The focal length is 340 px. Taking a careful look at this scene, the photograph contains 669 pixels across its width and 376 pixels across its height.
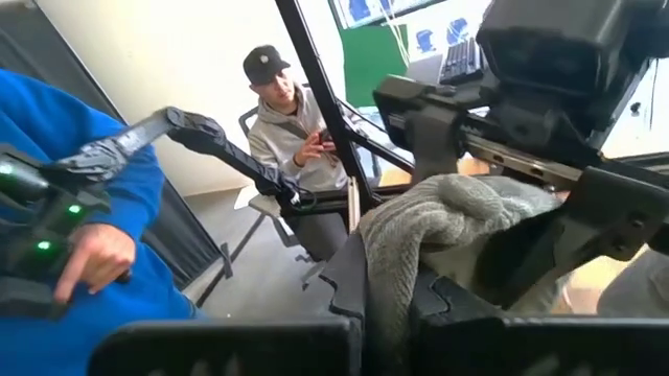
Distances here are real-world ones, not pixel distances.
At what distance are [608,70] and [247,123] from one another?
1532mm

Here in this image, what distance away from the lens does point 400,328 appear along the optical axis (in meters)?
0.069

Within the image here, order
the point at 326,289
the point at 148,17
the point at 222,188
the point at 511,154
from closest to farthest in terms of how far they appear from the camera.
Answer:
the point at 326,289 < the point at 511,154 < the point at 148,17 < the point at 222,188

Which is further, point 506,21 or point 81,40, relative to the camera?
point 81,40

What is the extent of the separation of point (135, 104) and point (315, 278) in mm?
2028

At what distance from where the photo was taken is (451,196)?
94mm

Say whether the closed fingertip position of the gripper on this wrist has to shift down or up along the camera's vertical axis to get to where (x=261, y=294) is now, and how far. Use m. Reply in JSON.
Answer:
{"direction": "down", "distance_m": 0.635}

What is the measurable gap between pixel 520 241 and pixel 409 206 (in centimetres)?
8.4

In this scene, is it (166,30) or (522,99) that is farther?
(166,30)

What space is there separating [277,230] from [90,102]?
3.891ft

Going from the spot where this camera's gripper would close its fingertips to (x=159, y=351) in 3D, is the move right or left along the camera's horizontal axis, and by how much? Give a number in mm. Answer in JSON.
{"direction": "left", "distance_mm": 29}

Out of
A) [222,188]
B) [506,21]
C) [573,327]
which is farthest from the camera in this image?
[222,188]

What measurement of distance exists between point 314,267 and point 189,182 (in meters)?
2.112

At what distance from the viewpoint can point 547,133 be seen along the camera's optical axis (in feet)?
0.520

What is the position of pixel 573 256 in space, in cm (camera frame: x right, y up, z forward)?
(10.3, -3.0, 14.6)

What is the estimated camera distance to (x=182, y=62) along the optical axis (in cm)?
256.0

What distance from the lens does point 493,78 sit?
175 millimetres

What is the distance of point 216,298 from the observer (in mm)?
2204

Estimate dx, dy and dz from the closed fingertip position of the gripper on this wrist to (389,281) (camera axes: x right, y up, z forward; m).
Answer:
(0.001, -0.003, -0.033)

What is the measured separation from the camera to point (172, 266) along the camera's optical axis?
227.9 cm

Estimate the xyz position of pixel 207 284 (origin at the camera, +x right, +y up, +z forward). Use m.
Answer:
(-0.911, -0.675, 2.335)

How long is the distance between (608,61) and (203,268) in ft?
8.680

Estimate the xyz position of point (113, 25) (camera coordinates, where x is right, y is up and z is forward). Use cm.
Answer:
(-160.8, 116.1, 238.0)

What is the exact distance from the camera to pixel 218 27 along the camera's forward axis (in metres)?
2.464

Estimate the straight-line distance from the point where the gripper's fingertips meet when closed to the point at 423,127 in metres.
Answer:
0.102

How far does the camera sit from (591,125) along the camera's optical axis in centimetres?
16.0

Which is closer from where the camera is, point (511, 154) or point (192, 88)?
point (511, 154)
